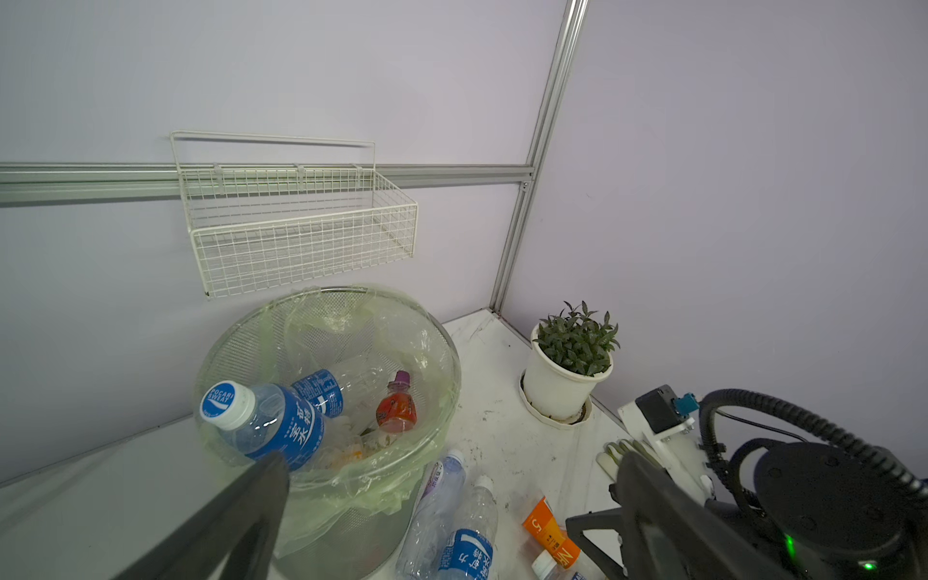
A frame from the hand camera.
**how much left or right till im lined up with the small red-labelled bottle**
Left by 7.2 centimeters

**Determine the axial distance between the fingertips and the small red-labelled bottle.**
25.8 centimeters

